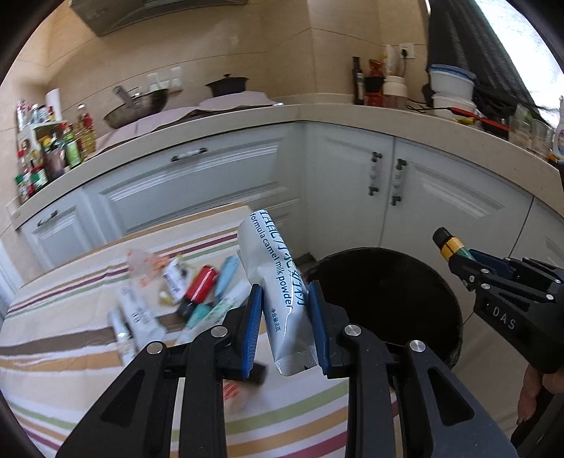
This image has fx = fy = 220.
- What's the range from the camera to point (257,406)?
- Around 13.1 cm
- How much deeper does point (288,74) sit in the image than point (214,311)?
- Around 63.6 cm
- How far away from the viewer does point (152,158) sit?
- Around 53.6 cm
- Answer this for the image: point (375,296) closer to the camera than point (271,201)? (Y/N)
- Y
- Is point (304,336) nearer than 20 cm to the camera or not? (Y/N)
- Y
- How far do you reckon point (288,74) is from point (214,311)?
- Around 107.0 cm
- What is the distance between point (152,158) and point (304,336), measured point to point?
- Around 66.6 cm
